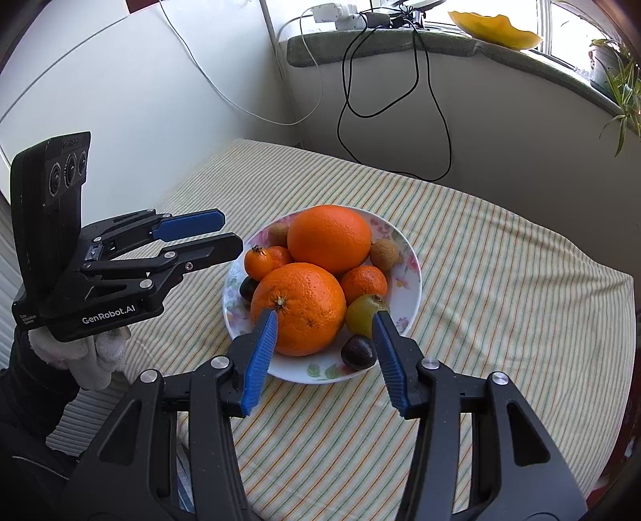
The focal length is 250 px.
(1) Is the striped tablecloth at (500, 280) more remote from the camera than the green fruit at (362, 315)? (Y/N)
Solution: Y
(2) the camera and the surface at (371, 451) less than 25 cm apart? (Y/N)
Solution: Y
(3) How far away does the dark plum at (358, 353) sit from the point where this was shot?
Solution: roughly 15 cm
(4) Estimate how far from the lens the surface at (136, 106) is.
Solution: roughly 29 cm
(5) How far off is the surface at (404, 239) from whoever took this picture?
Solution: roughly 22 cm
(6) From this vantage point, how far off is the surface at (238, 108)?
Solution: roughly 47 cm
